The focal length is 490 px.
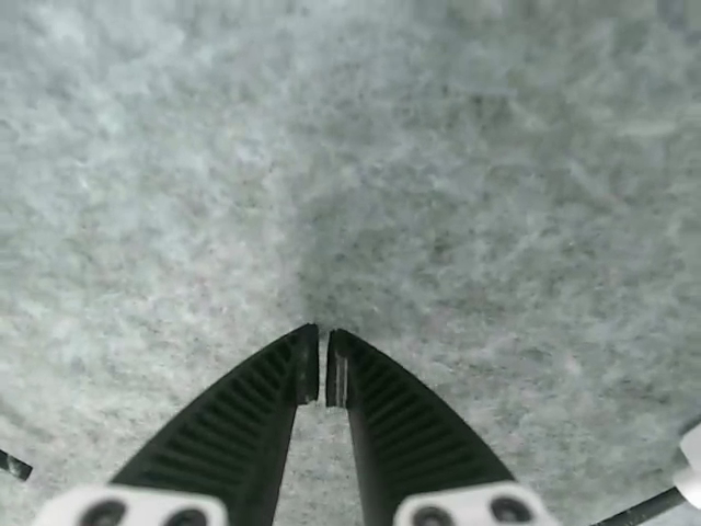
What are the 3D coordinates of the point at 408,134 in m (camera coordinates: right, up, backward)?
(0.009, 0.025, -0.096)

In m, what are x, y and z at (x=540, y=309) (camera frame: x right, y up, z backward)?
(0.042, -0.011, -0.116)

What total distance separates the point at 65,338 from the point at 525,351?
11.7 cm

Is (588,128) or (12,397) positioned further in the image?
(12,397)

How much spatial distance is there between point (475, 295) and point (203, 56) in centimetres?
7.6

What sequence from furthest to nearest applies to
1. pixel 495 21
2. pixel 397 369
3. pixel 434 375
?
pixel 434 375, pixel 397 369, pixel 495 21

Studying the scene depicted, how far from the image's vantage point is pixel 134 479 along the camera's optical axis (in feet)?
0.25

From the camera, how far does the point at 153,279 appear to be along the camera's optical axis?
0.385 ft

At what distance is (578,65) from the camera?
0.09 metres

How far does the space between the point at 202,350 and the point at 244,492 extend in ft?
0.19

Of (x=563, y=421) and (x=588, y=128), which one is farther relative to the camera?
(x=563, y=421)

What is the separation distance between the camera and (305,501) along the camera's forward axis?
0.522ft

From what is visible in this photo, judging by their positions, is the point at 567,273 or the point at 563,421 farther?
the point at 563,421

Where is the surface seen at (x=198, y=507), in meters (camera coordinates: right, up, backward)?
(-0.023, -0.035, -0.071)

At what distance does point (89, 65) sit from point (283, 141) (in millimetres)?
38

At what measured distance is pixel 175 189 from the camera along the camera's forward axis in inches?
4.12

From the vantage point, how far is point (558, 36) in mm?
86

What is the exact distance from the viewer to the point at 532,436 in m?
0.14

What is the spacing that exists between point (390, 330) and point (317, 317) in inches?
0.72

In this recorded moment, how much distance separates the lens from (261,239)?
110mm

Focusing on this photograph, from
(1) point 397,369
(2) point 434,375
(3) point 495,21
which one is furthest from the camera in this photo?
(2) point 434,375

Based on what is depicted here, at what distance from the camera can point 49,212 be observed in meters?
0.11

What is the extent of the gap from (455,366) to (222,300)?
0.06 m
